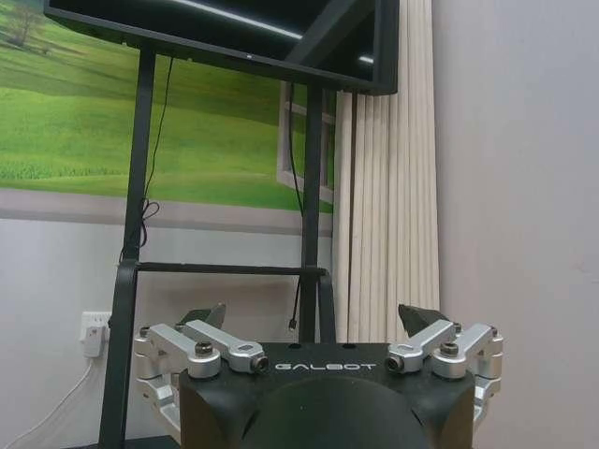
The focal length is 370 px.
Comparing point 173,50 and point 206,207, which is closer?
point 173,50

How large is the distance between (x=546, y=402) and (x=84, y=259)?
1.29 m

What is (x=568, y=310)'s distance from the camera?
867mm

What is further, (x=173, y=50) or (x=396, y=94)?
(x=396, y=94)

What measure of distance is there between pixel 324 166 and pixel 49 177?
2.792 ft

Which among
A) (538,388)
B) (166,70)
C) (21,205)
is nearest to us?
(538,388)

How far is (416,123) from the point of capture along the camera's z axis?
1260 mm

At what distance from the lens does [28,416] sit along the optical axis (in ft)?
3.25

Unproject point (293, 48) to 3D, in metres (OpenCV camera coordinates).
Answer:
(-0.007, -0.510, 1.037)

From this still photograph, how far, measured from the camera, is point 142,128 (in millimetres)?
993

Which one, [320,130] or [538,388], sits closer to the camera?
[538,388]

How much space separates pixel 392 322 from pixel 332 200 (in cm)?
45.4

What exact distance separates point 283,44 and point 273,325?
0.86m

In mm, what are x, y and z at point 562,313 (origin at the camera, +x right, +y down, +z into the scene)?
(647, 212, 880)

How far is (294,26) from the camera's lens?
1.04m

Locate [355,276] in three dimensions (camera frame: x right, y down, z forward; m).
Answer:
(0.186, 0.156, 1.149)

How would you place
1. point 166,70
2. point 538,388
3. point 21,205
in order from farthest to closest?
1. point 166,70
2. point 21,205
3. point 538,388

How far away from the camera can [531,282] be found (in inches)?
37.83

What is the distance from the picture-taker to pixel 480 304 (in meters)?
1.11

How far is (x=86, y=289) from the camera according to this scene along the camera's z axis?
3.446ft

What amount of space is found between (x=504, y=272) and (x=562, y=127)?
40.6 centimetres

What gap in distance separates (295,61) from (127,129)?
0.55m

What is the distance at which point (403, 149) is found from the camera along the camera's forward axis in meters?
1.24
